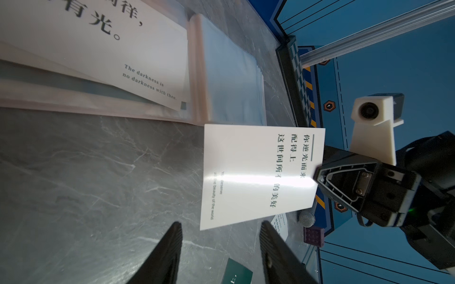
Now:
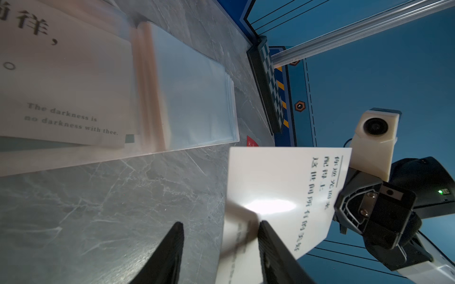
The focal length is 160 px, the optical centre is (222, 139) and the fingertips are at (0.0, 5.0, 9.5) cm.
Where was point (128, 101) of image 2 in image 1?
[184, 75]
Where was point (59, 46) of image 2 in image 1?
[143, 27]
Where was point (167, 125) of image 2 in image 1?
[210, 101]
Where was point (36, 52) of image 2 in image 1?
[130, 29]
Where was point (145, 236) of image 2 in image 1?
[189, 193]
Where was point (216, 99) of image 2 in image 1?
[249, 87]
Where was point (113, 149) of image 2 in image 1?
[171, 111]
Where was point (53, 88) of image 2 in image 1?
[139, 56]
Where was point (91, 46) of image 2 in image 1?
[162, 30]
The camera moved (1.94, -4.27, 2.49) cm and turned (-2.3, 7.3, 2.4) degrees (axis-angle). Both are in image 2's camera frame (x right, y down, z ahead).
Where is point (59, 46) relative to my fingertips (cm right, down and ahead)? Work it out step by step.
Match in image 1: (143, 27)
Lens distortion: small
With the camera's turn undone = (143, 27) rotated by (2.3, -7.3, -2.4) degrees = (107, 12)
Disparity in x = 107 - 59 = 48 px
Pixels from centre = 107 - 222 = -115 px
Depth = (focal length * move right - pixels from centre * move ahead) / disparity = (160 * 1.94 - (-115) * 2.49) / 48 = (310.4 - (-286.35)) / 48 = 596.75 / 48 = 12.4 cm
Right of the camera ≈ -12.8 cm
Down from the camera ≈ -6.9 cm
Offset = (right, down, depth) - fingertips = (-12.8, -6.9, 12.4) - (0.0, 5.0, 9.5) = (-12.8, -11.9, 2.9) cm
If I closed now, would that point be between the fingertips? no
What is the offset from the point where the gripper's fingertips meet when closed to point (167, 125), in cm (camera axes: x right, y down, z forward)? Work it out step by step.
Match in image 1: (210, 101)
Lens distortion: small
With the camera's turn undone = (210, 101) rotated by (2.3, -7.3, -2.4) degrees = (187, 94)
Disparity in y = 94 - 125 = -31 px
Pixels from centre = 94 - 139 = -45 px
Depth = (focal length * move down - pixels from centre * move ahead) / disparity = (160 * (-4.27) - (-45) * 2.49) / (-31) = (-683.2 - (-112.05)) / (-31) = -571.15 / (-31) = 18.4 cm
Right of the camera = (x - centre x) * depth / focal length = (167 - 222) * 18.4 / 160 = -6.3 cm
Down from the camera = (y - centre y) * depth / focal length = (125 - 139) * 18.4 / 160 = -1.6 cm
Offset = (right, down, depth) - fingertips = (-6.3, -1.6, 18.4) - (0.0, 5.0, 9.5) = (-6.3, -6.6, 8.9) cm
If I closed now, would that point be between the fingertips? no
